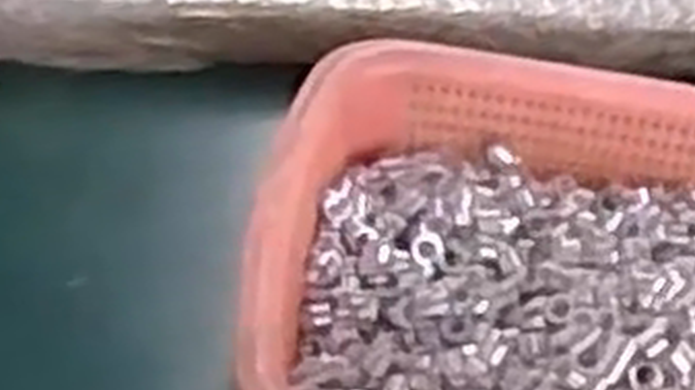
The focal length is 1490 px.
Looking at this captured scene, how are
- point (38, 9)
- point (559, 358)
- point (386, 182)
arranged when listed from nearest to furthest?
point (559, 358), point (386, 182), point (38, 9)

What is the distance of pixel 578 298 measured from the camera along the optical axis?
0.575 metres

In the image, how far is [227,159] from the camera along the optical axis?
2.194 feet

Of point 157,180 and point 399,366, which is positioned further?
point 157,180

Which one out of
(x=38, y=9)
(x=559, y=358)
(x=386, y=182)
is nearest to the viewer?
(x=559, y=358)

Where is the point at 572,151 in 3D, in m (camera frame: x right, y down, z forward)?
(0.096, -0.018, 0.642)

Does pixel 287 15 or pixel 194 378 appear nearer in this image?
pixel 194 378

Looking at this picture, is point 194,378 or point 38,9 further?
point 38,9

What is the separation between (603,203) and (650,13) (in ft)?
0.458

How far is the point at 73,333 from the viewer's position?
60.0 centimetres

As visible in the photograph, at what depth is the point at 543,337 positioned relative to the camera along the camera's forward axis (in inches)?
22.23

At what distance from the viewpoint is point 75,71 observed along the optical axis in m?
0.706

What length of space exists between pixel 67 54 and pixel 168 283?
0.476 ft

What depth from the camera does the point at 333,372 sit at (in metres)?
0.563

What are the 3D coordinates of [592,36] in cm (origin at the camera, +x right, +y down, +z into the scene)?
(11.8, -7.6, 72.3)

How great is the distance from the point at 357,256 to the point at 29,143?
6.69 inches

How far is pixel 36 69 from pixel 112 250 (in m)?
0.122

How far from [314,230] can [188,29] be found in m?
0.151

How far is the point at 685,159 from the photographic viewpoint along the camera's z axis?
0.637m

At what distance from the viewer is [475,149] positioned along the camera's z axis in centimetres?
64.2

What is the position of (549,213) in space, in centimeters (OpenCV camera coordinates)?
(8.3, 0.8, 61.8)

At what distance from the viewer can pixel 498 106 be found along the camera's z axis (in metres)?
0.633

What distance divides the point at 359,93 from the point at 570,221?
10.1cm
